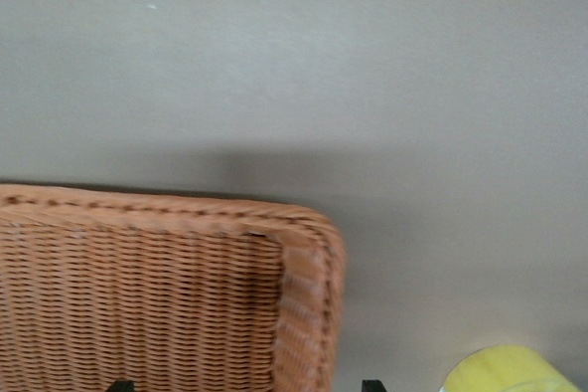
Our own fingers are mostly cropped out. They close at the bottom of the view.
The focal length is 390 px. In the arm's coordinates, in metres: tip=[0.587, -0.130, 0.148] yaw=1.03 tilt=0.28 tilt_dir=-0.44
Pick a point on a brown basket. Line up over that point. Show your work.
Brown basket: at (205, 300)
Going straight down, the gripper lands at: (254, 255)
Offset right in the image ≈ -0.041 m
Offset up in the image ≈ -0.038 m
Image right, in the arm's axes = (cos(yaw), sin(yaw)) = (cos(1.03), sin(1.03)) = (0.515, 0.857)
Image up, in the arm's axes = (-sin(yaw), cos(yaw)) = (-0.857, 0.515)
Move = offset right × image right + offset up × image up = -0.041 × (0.515, 0.857) + (-0.038) × (-0.857, 0.515) = (0.011, -0.055) m
Target = tip + move = (0.587, -0.130) + (0.011, -0.055) = (0.598, -0.185) m
Length of the move = √(0.011² + (-0.055)²) = 0.056 m
Lined up before moving (within 0.02 m)? 0.056 ≥ 0.02, so no
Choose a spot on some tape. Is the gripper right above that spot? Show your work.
Tape: at (501, 378)
Going straight down, the gripper lands at: (254, 255)
Offset right in the image ≈ 0.203 m
Offset up in the image ≈ -0.105 m
Image right, in the arm's axes = (cos(yaw), sin(yaw)) = (cos(1.03), sin(1.03)) = (0.515, 0.857)
Image up, in the arm's axes = (-sin(yaw), cos(yaw)) = (-0.857, 0.515)
Move = offset right × image right + offset up × image up = 0.203 × (0.515, 0.857) + (-0.105) × (-0.857, 0.515) = (0.195, 0.120) m
Target = tip + move = (0.587, -0.130) + (0.195, 0.120) = (0.782, -0.010) m
Length of the move = √(0.195² + 0.120²) = 0.229 m
Lined up (within 0.02 m)? 0.229 ≥ 0.02, so no
